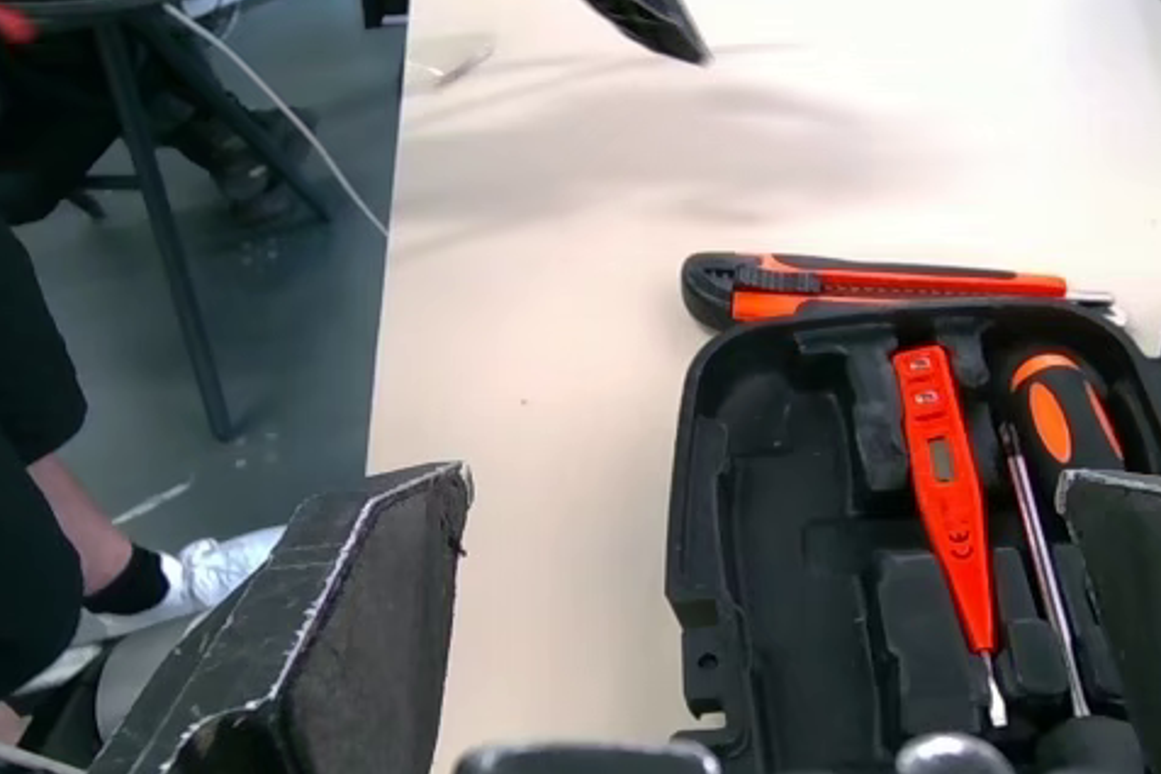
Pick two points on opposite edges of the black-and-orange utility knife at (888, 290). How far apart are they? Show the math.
Physical size: about 13.8 cm
Edges: (682, 290), (1077, 290)
Size in the image = 1077 - 682 = 395 px
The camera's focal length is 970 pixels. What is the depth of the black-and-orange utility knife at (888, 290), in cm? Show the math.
Depth = focal length * physical size / size in the image = 970 * 13.8 / 395 = 33.9 cm
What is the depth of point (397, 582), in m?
0.08
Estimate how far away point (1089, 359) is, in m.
0.30
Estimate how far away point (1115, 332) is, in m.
0.29
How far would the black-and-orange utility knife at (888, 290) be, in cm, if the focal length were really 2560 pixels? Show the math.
Depth = focal length * physical size / size in the image = 2560 * 13.8 / 395 = 89.4 cm
